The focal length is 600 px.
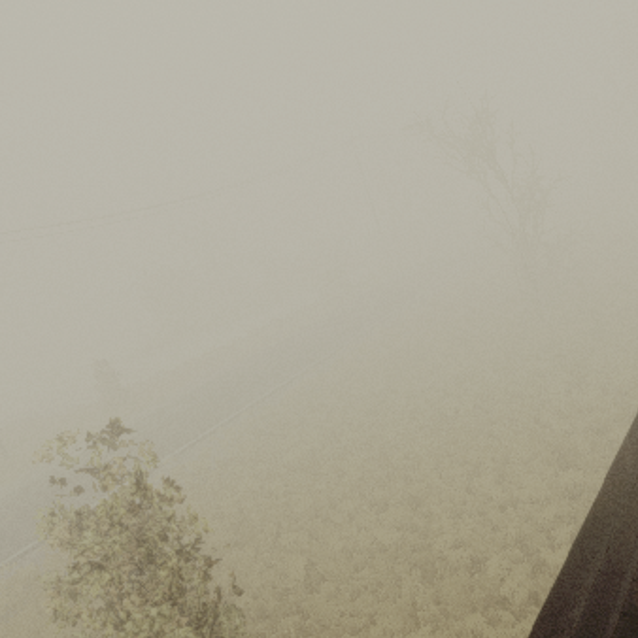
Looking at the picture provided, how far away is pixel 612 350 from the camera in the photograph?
21.4 meters

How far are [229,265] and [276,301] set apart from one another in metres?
8.56

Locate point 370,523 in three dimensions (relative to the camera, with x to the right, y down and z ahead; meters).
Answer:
(1.34, 5.35, 15.11)

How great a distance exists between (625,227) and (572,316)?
17027 millimetres

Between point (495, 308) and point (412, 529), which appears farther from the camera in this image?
point (495, 308)

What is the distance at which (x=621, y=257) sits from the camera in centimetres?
3269

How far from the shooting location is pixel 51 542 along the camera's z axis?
9.73 meters

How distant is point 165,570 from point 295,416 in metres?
16.3

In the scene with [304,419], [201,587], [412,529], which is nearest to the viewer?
[201,587]

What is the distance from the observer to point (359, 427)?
21.4m

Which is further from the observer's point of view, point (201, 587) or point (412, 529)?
point (412, 529)

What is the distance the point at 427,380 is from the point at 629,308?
863 cm

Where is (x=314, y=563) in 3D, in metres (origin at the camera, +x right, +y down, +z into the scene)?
(-0.12, 6.23, 14.64)

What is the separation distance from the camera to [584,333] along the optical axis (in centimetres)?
2322

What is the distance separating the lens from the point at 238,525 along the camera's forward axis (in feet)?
56.5

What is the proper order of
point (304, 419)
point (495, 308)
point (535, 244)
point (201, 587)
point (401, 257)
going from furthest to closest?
point (401, 257), point (495, 308), point (535, 244), point (304, 419), point (201, 587)

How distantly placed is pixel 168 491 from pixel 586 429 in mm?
12625

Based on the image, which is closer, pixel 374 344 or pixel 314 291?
pixel 374 344

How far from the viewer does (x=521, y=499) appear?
1434 centimetres
